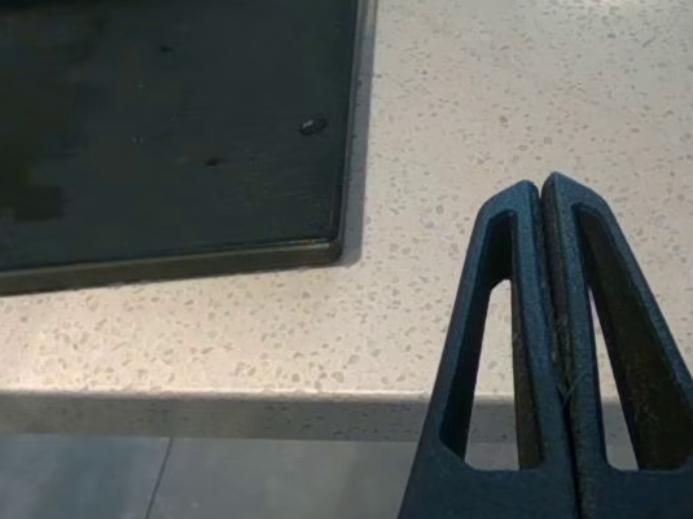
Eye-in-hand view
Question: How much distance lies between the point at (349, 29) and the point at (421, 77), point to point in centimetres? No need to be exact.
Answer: 5 cm

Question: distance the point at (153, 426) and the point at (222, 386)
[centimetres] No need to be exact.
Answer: 4 cm

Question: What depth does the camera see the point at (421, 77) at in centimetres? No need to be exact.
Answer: 41 cm

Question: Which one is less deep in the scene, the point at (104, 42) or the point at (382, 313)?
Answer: the point at (382, 313)

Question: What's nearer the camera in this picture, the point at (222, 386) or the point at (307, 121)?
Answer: the point at (222, 386)

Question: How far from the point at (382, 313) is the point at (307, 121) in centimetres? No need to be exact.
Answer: 12 cm

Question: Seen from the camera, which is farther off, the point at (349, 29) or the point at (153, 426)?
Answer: the point at (349, 29)

